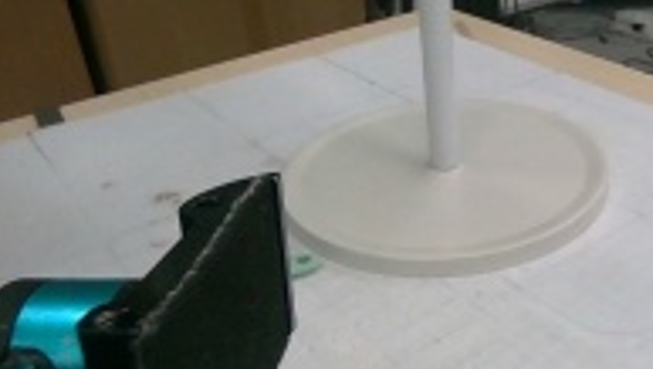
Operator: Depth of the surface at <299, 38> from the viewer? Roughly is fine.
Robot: 2111 mm
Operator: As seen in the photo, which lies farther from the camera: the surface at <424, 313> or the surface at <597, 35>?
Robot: the surface at <597, 35>
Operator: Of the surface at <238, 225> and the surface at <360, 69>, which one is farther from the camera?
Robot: the surface at <360, 69>
